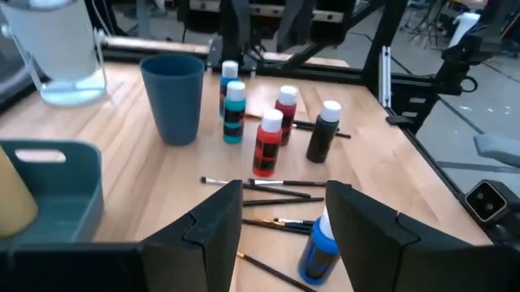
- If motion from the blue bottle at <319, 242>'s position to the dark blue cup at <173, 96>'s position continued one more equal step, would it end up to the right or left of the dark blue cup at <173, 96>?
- Left
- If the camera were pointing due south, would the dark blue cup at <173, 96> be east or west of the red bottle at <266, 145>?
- East
